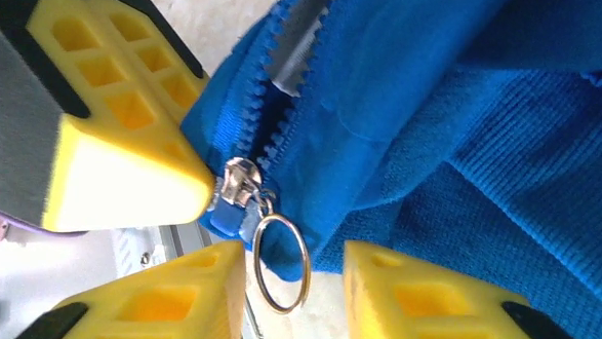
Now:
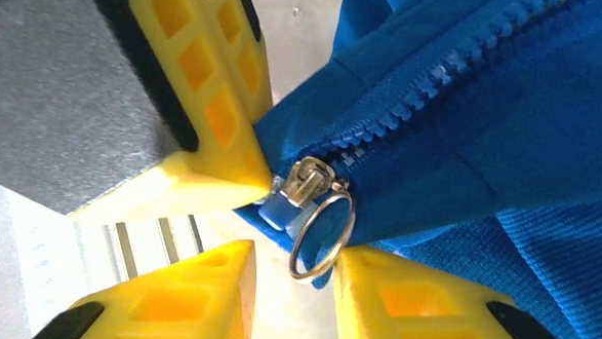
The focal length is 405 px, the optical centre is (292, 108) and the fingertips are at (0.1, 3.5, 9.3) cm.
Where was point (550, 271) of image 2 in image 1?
[539, 224]
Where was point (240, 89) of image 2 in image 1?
[163, 100]
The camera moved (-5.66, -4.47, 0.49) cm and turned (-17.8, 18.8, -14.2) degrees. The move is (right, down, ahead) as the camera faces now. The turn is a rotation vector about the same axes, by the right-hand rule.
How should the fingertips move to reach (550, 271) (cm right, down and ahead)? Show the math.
Same point in image 1: (539, 224)
Lens distortion: small
Without the rotation = (539, 224) rotated by (17.8, -18.8, 14.2) degrees = (361, 122)
Disparity in x = 361 − 550 = -189 px
Pixels from centre = 361 − 292 = 69 px
Depth = (focal length × move right − pixels from centre × move ahead) / disparity = (405 × (-5.66) − 69 × 0.49) / (-189) = (-2292.3 − 33.81) / (-189) = -2326.11 / (-189) = 12.3 cm
Right of the camera = (x − centre x) × depth / focal length = (550 − 292) × 12.3 / 405 = 7.8 cm
Down from the camera = (y − centre y) × depth / focal length = (271 − 108) × 12.3 / 405 = 5.0 cm
Offset = (right, down, depth) − fingertips = (7.8, 5.0, 12.3) − (0.1, 3.5, 9.3) = (7.7, 1.5, 3.0) cm
Is that point where the fingertips would close? no
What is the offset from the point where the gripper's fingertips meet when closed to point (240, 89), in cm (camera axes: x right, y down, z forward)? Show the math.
Same point in image 1: (163, 100)
Lens distortion: small
Without the rotation = (163, 100) rotated by (17.8, -18.8, 14.2) degrees = (1, -106)
Disparity in x = 1 − 240 = -239 px
Pixels from centre = 1 − 292 = -291 px
Depth = (focal length × move right − pixels from centre × move ahead) / disparity = (405 × (-5.66) − (-291) × 0.49) / (-239) = (-2292.3 − (-142.59)) / (-239) = -2149.71 / (-239) = 9.0 cm
Right of the camera = (x − centre x) × depth / focal length = (240 − 292) × 9.0 / 405 = -1.2 cm
Down from the camera = (y − centre y) × depth / focal length = (89 − 108) × 9.0 / 405 = -0.4 cm
Offset = (right, down, depth) − fingertips = (-1.2, -0.4, 9.0) − (0.1, 3.5, 9.3) = (-1.3, -3.9, -0.3) cm
Is that point where the fingertips would close? no
